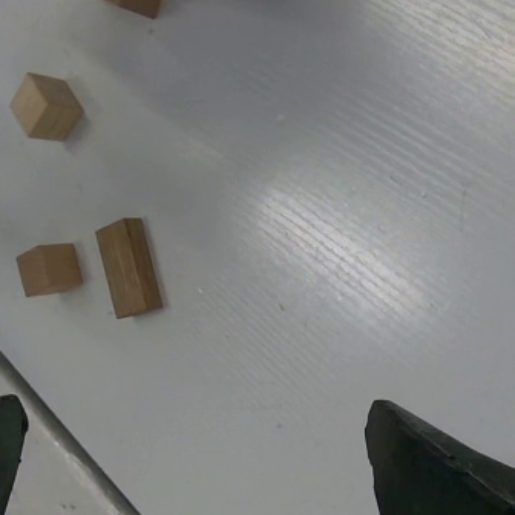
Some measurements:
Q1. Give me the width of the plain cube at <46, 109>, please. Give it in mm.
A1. About 41 mm across.

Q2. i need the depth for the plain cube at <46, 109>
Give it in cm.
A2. It's about 38.0 cm away.

